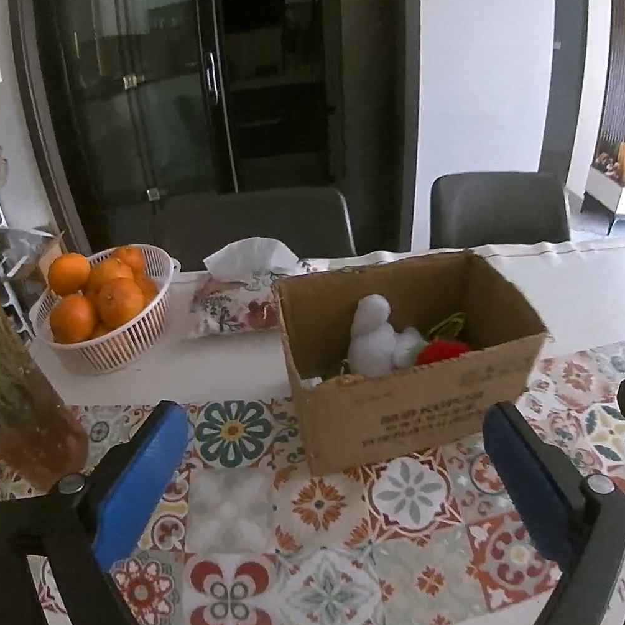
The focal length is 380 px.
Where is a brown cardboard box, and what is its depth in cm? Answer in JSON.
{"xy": [355, 421], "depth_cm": 31.6}
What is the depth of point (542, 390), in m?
0.439
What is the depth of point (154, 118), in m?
1.289
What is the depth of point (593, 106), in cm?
209.8
